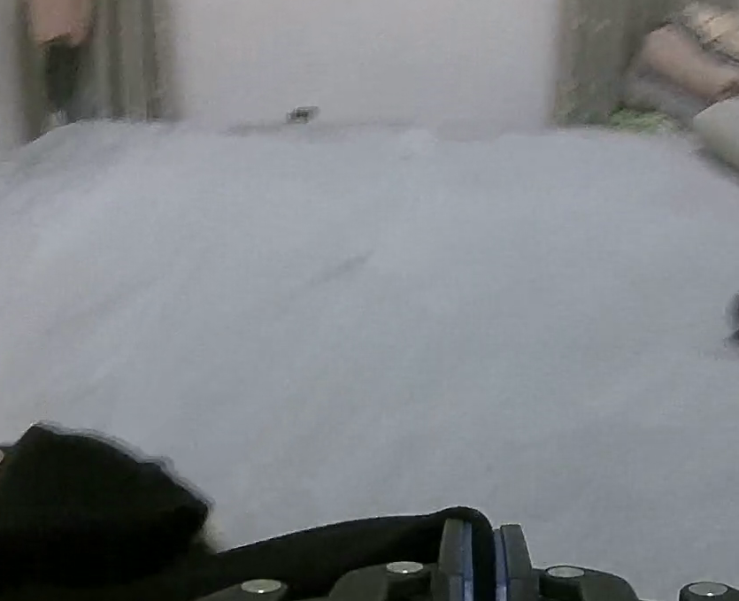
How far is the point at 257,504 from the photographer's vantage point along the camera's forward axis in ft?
1.024

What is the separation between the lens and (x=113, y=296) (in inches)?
22.02

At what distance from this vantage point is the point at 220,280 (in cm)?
58.0

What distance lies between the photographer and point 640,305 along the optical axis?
0.520 meters

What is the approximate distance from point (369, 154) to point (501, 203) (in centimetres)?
32.6

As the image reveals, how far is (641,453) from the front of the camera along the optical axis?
338 mm

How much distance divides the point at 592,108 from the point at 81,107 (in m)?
1.817

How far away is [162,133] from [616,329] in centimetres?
109.8

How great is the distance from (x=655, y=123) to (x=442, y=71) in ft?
2.621

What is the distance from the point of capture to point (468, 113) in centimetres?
236.2

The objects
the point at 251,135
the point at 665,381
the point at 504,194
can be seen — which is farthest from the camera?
the point at 251,135

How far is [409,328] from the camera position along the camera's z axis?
48.6cm

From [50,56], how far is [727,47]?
2.209 metres

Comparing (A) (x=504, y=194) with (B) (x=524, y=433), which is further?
(A) (x=504, y=194)

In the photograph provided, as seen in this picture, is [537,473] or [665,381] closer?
[537,473]

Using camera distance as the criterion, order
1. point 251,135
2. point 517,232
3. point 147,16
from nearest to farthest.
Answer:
point 517,232
point 251,135
point 147,16

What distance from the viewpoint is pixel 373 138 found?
45.80 inches

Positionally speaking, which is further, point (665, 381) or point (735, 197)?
point (735, 197)

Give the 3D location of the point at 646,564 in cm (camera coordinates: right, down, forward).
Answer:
(12.3, 11.8, 26.1)

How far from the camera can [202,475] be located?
1.091ft

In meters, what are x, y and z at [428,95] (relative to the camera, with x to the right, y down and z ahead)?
(0.197, -0.756, 2.340)

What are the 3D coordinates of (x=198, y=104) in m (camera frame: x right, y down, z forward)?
(-0.651, -0.737, 2.344)

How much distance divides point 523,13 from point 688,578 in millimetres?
2324
